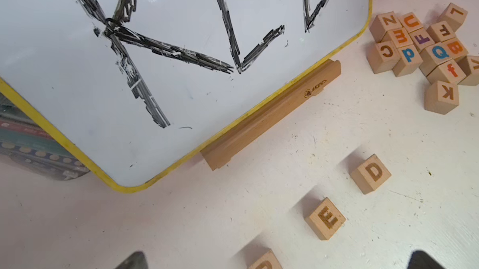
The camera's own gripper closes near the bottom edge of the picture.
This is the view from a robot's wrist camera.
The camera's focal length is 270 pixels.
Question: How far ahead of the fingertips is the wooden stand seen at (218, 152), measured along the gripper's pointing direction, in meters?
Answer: 0.169 meters.

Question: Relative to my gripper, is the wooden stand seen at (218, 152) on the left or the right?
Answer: Left.

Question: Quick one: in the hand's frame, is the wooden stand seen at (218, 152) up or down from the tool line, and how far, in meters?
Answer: 0.069 meters down.

